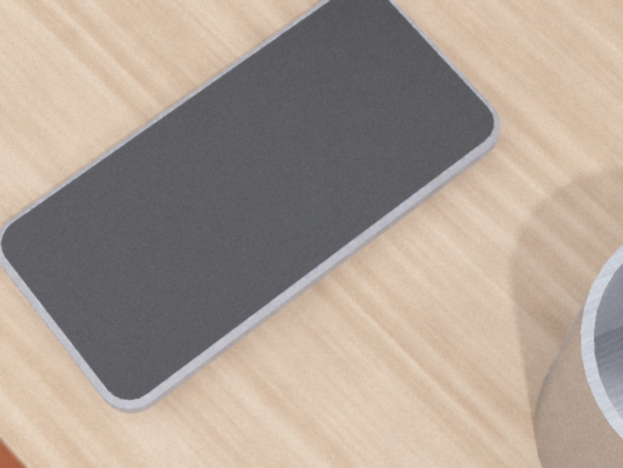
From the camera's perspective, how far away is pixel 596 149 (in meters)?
0.465

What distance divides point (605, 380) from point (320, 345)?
0.081m

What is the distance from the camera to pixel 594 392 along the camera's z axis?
1.165ft

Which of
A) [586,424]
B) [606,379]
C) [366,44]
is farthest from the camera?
[366,44]

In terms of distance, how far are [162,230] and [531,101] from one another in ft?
0.390

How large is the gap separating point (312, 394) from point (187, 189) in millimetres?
70

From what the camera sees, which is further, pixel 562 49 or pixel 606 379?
pixel 562 49

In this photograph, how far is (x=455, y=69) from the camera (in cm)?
46.5

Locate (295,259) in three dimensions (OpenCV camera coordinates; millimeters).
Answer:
(-5, 7, 443)

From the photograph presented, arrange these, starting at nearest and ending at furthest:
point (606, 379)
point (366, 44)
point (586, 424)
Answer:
point (586, 424), point (606, 379), point (366, 44)

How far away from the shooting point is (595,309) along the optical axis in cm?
36.2

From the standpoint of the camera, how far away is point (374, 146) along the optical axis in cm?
45.6

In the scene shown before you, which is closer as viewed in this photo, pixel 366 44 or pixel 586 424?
pixel 586 424

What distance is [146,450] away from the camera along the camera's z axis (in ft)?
1.413

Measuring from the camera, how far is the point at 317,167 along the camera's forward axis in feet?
1.487

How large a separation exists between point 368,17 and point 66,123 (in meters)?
0.097

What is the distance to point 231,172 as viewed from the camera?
1.485 ft

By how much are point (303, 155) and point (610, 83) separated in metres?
0.098

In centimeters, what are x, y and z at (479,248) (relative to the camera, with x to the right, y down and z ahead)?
(4.9, 0.4, 45.3)

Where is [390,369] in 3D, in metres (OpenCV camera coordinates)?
(0.022, 0.038, 0.440)

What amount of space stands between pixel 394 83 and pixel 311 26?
31 millimetres

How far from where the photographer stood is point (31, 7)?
48.2cm
